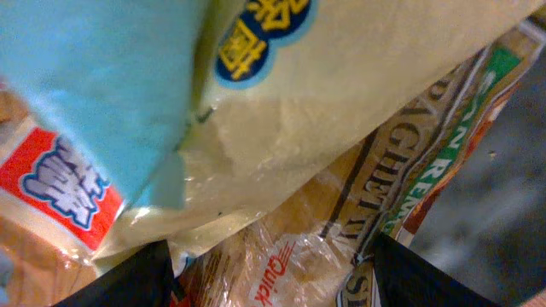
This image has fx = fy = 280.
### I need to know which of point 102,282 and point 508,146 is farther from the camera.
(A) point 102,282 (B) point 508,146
B

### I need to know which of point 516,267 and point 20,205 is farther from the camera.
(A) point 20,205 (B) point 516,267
B

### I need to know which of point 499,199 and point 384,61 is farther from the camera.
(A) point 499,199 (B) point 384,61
A

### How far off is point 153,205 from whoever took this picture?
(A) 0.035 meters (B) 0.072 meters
B

